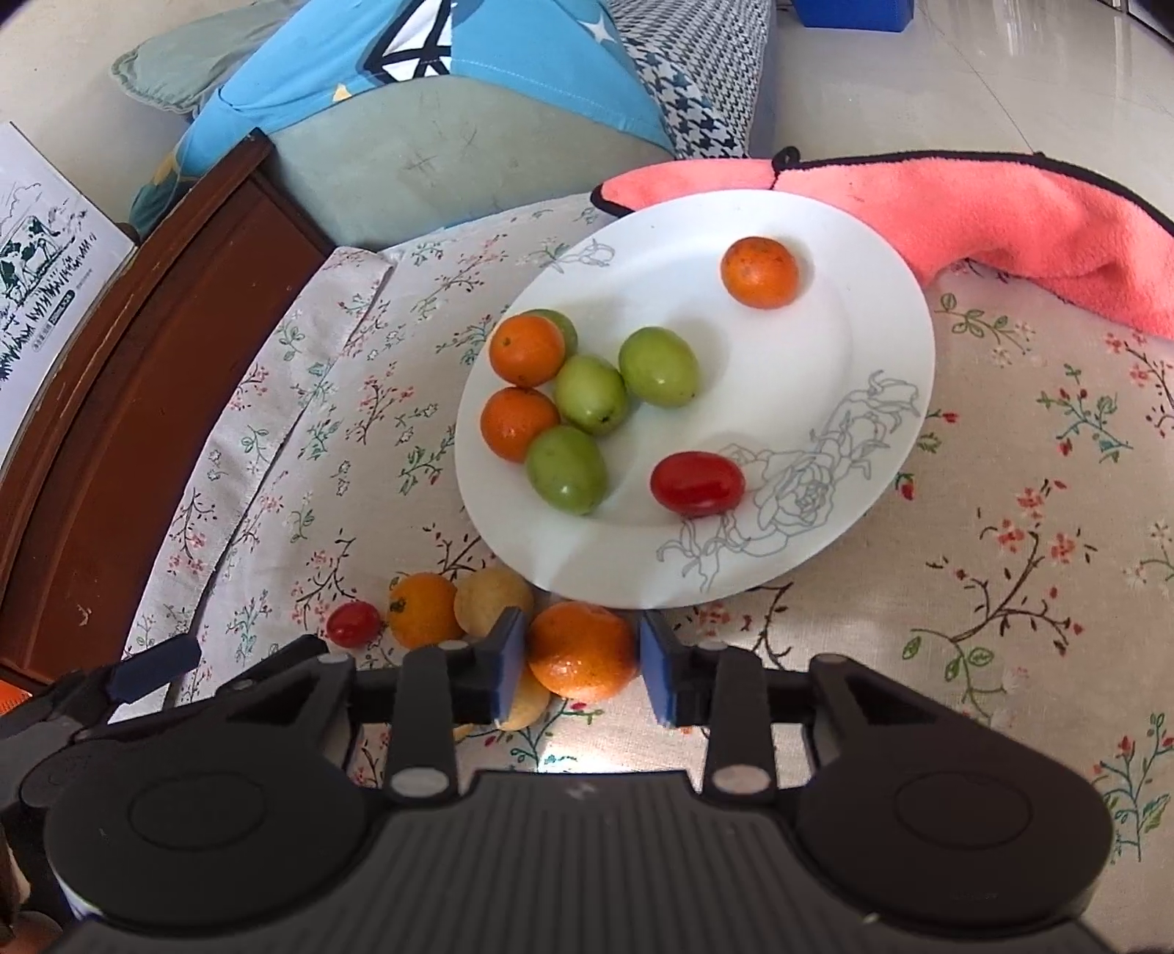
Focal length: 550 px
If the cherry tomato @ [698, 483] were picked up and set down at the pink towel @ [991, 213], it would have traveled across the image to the right.
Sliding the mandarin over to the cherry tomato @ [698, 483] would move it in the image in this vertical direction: up.
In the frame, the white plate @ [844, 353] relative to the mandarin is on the right.
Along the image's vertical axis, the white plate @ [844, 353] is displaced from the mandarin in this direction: up.
